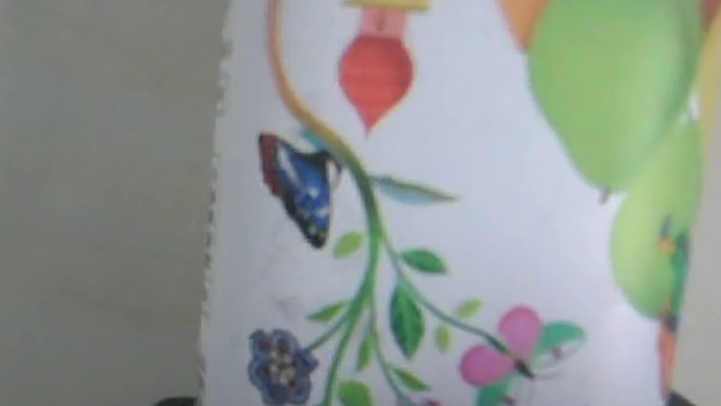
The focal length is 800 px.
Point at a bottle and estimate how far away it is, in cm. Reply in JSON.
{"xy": [442, 280], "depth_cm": 8.7}
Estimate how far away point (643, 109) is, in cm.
8.7
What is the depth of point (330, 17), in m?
0.086
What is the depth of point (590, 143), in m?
0.087
